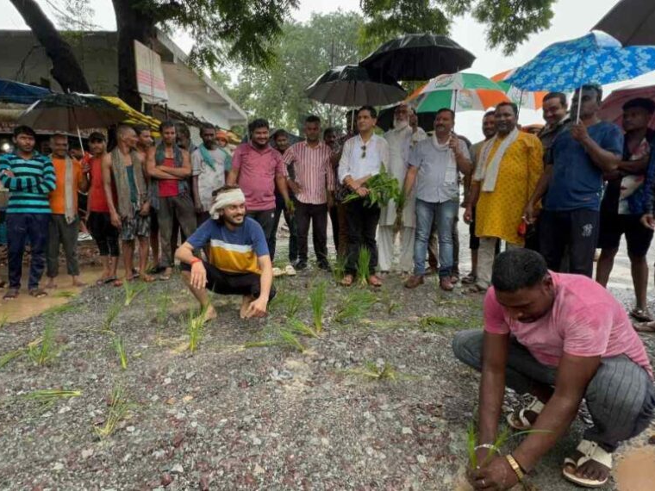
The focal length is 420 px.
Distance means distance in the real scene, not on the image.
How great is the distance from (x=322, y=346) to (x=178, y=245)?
11.4ft

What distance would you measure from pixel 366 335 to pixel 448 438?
1.10 metres

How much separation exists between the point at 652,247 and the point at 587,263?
5.35 meters

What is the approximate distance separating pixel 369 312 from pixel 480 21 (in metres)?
7.43

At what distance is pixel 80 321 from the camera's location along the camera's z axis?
3.31m

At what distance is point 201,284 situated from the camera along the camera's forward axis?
10.0 ft

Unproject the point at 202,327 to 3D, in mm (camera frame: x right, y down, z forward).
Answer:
(-944, 622, 3137)

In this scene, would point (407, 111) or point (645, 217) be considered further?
point (407, 111)

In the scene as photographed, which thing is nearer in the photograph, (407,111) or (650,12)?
(650,12)

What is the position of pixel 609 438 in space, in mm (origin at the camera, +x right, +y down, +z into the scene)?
(1157, 795, 1777)

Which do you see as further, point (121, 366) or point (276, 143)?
point (276, 143)

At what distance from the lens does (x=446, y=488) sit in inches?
69.4

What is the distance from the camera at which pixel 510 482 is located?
159 centimetres

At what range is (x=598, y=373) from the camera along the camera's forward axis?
176 centimetres

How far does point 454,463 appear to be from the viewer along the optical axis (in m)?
1.88

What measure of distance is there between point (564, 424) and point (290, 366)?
1.48m

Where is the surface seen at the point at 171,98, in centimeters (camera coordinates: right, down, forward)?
(-471, -442, 1244)

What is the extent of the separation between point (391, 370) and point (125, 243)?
3283 mm

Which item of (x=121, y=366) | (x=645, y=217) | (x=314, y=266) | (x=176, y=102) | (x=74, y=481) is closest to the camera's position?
(x=74, y=481)

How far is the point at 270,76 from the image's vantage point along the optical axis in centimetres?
2463

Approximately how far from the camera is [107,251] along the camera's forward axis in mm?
4542

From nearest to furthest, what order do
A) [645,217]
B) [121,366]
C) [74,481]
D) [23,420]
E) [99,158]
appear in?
[74,481] → [23,420] → [121,366] → [645,217] → [99,158]

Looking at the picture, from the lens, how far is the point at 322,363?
2632mm
